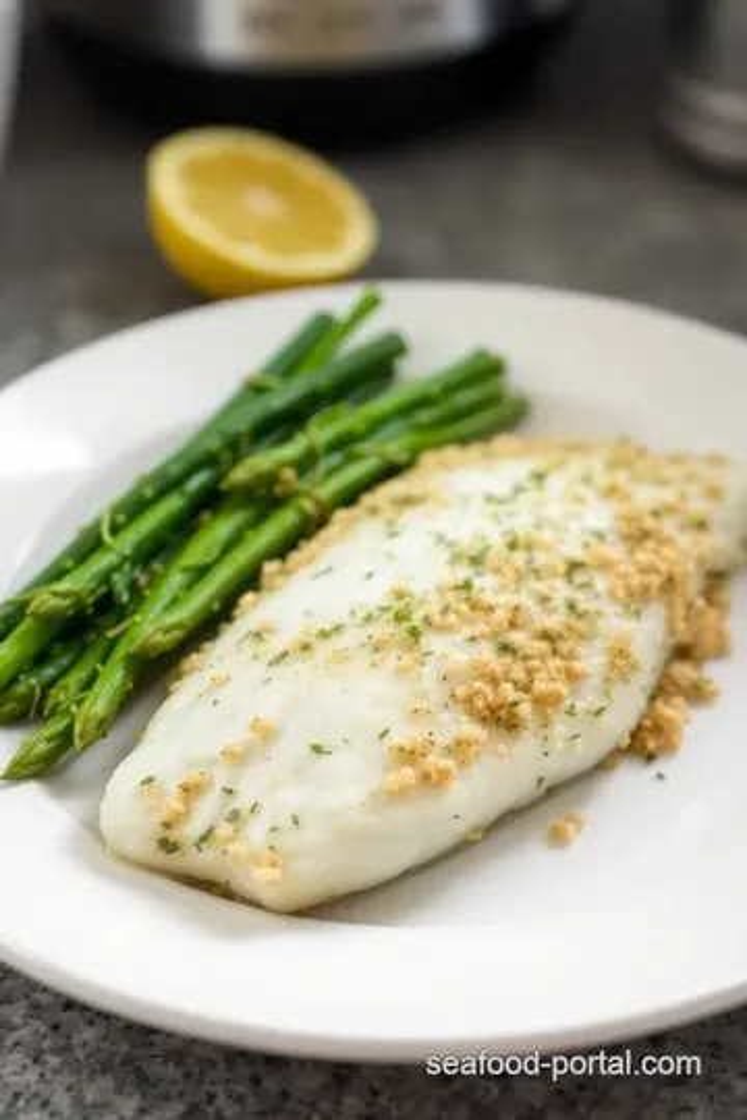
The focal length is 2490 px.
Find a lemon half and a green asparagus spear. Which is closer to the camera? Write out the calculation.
Lemon half: at (254, 212), depth ~ 71.4 cm
Green asparagus spear: at (299, 517), depth ~ 59.7 cm
Comparison: 59.7 < 71.4
Answer: green asparagus spear
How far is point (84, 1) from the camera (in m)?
0.744
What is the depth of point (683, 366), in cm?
63.8
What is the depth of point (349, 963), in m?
0.488
